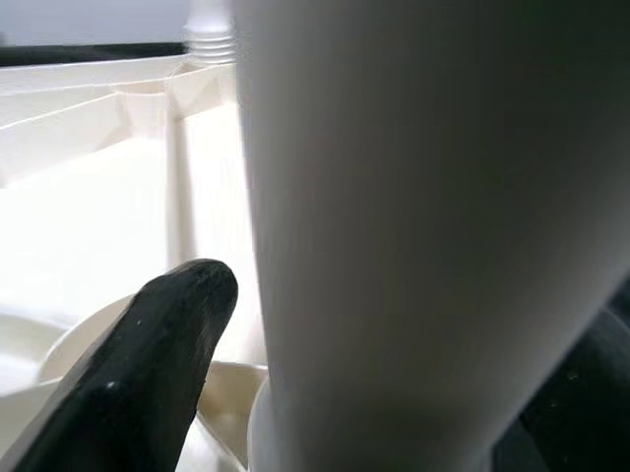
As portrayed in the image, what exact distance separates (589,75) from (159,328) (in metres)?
0.07

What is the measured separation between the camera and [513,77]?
1.45 inches

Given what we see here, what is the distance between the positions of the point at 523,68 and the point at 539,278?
0.03m

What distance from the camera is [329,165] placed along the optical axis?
0.05 m

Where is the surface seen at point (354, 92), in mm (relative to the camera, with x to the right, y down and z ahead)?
(4, -15, 43)

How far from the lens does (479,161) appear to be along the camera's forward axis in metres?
0.04

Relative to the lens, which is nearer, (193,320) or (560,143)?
(560,143)

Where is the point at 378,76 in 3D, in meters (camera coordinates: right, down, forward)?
(0.007, -0.016, 0.042)

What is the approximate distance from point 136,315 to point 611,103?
0.06 m

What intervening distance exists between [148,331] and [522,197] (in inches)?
2.13

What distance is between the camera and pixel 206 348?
0.284 ft

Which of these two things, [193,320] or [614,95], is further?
[193,320]

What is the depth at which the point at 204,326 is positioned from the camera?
7.9 cm

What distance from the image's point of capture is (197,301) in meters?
0.08

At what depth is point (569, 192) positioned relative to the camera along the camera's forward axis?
0.141ft

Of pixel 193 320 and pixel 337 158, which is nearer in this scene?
pixel 337 158

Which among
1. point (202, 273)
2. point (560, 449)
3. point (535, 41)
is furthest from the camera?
point (202, 273)

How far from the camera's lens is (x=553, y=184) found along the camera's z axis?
42 millimetres

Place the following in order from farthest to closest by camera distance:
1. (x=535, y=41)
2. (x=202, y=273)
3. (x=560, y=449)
(x=202, y=273) > (x=560, y=449) > (x=535, y=41)

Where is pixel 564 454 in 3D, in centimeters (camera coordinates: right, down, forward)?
(4.0, 3.6, 6.4)

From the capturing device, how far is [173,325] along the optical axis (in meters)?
0.07
